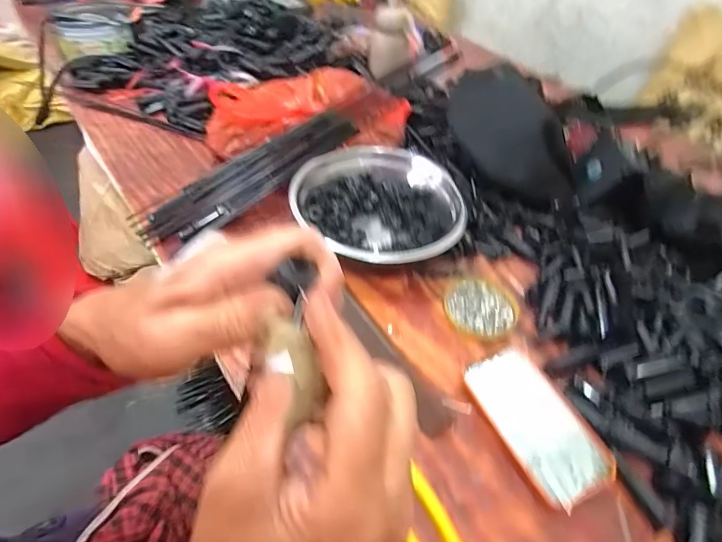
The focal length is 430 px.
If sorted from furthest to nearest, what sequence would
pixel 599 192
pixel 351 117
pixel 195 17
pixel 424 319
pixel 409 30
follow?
1. pixel 195 17
2. pixel 409 30
3. pixel 351 117
4. pixel 599 192
5. pixel 424 319

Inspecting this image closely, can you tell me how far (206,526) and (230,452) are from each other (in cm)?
2.6

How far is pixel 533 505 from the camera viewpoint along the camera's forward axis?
36.7 cm

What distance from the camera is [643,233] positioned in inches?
21.34

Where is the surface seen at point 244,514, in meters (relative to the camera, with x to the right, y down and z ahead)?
(-0.041, 0.086, 0.151)

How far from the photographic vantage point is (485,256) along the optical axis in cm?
56.9

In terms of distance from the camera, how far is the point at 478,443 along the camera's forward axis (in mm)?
404

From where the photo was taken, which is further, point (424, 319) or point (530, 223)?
point (530, 223)

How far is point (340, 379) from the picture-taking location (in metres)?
0.155

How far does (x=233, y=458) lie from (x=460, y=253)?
0.456m

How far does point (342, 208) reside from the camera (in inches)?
23.51

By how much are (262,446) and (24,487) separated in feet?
4.106

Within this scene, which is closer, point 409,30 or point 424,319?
point 424,319

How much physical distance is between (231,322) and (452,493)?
280mm

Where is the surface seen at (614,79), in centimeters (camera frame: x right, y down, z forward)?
(86.2, -65.1, 145.9)

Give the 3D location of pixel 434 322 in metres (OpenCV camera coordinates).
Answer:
(0.084, 0.059, 0.488)

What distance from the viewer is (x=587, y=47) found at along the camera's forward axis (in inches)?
67.06

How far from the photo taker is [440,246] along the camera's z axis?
0.499m

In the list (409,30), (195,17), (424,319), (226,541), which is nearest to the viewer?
(226,541)

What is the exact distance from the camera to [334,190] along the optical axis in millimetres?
613

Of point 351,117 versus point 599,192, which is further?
point 351,117

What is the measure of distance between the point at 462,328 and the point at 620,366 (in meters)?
0.162

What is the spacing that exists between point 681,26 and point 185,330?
167.0cm
